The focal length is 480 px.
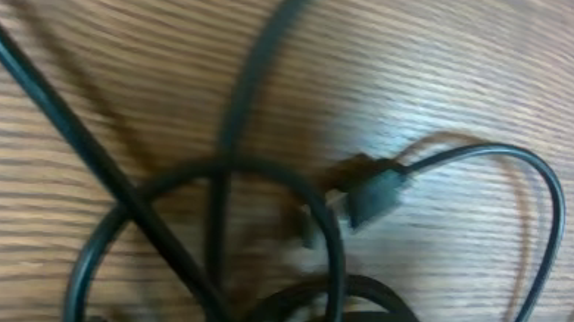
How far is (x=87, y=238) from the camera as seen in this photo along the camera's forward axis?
0.095m

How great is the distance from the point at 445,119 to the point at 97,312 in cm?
10.8

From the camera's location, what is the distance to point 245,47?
0.106m

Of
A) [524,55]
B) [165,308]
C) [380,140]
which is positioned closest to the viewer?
[165,308]

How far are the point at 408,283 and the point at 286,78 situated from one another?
78 mm

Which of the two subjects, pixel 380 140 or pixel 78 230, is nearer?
pixel 78 230

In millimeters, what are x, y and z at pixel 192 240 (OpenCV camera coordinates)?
(-22, 18, 108)

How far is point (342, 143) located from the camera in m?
0.126

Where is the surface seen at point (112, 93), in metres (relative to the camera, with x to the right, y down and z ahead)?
(-0.035, -0.014, 0.092)

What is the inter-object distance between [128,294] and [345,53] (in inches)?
3.03

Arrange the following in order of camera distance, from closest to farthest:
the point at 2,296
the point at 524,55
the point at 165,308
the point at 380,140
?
the point at 2,296
the point at 165,308
the point at 380,140
the point at 524,55

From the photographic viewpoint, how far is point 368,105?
0.422 ft

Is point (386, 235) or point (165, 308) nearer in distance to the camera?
point (165, 308)

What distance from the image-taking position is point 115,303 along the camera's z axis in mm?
101

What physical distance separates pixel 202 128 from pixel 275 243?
0.036m

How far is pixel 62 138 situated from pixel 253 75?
44 mm

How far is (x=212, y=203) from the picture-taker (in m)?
0.109

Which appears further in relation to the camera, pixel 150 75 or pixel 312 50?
pixel 312 50

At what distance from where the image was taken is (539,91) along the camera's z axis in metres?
0.166

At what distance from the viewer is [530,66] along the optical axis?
0.529 ft

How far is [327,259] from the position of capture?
131mm

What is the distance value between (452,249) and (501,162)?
0.033 metres

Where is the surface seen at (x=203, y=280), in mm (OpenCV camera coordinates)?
(-20, 28, 110)
